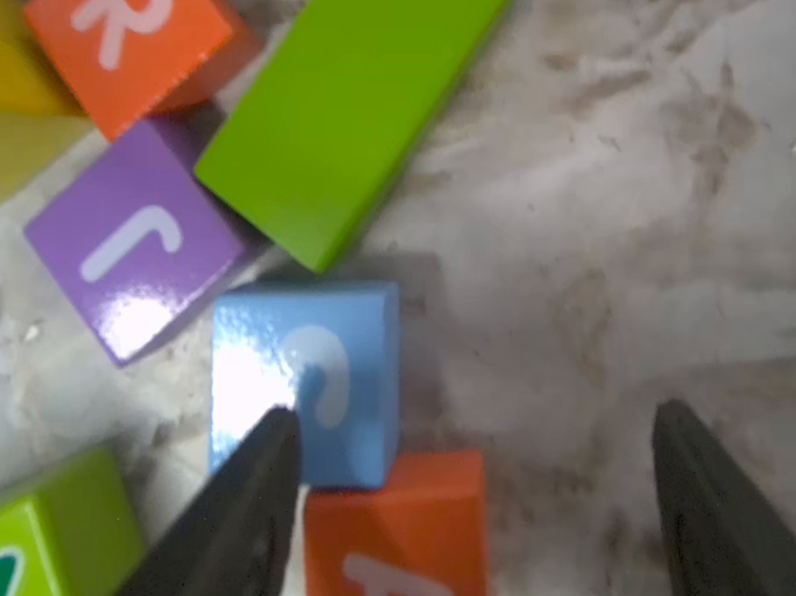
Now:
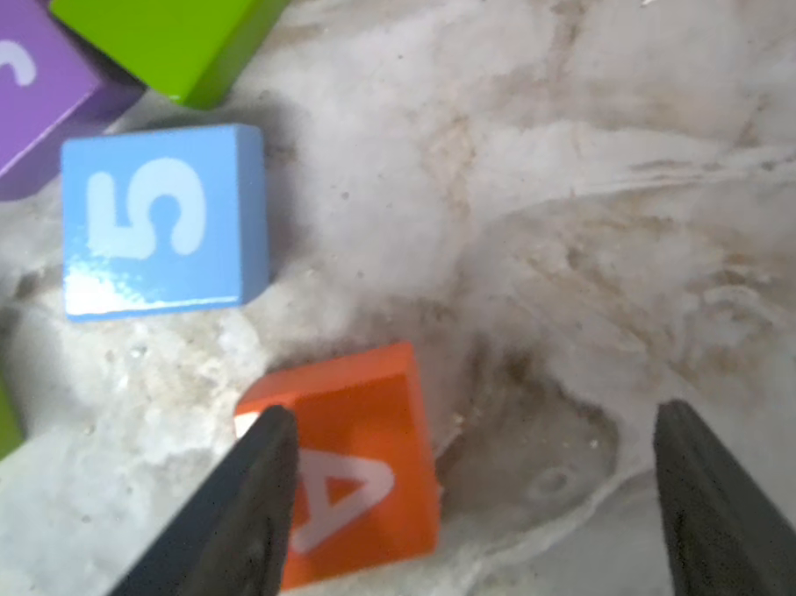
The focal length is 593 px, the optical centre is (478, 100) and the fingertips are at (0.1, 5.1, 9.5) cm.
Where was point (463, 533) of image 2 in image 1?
out of view
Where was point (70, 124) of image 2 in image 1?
[213, 288]
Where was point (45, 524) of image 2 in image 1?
out of view
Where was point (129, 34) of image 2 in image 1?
[271, 200]
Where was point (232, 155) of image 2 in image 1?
[379, 324]
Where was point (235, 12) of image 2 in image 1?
[373, 177]
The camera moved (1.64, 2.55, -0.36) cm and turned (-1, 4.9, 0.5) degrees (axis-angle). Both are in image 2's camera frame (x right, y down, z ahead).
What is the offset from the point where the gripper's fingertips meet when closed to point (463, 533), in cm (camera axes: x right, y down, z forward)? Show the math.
Same point in image 1: out of view, so can't triangulate
Estimated depth: about 11.2 cm
Right of the camera: about -0.3 cm
Down from the camera: about 7.6 cm
Offset = (right, down, depth) - fingertips = (-0.3, 7.6, 11.2) - (0.1, 5.1, 9.5) = (-0.4, 2.5, 1.7) cm
If I closed now, would that point be between the fingertips? no
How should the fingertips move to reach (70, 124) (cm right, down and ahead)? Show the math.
Same point in image 1: (213, 288)
Lens distortion: small
Corrected for the turn = (213, 288) rotated by (1, -4.9, -0.5) degrees = (153, 287)
Parallax in y = 287 - 124 = 163 px
Pixels from centre = 287 - 100 = 187 px
Depth = (focal length * move down - pixels from centre * move ahead) / parallax = (593 * 2.55 - 187 * (-0.36)) / 163 = (1512.15 - (-67.32)) / 163 = 1579.47 / 163 = 9.7 cm
Right of the camera = (x - centre x) * depth / focal length = (70 - 478) * 9.7 / 593 = -6.7 cm
Down from the camera = (y - centre y) * depth / focal length = (124 - 100) * 9.7 / 593 = 0.4 cm
Offset = (right, down, depth) - fingertips = (-6.7, 0.4, 9.7) - (0.1, 5.1, 9.5) = (-6.8, -4.7, 0.2) cm
If I closed now, would that point be between the fingertips? no
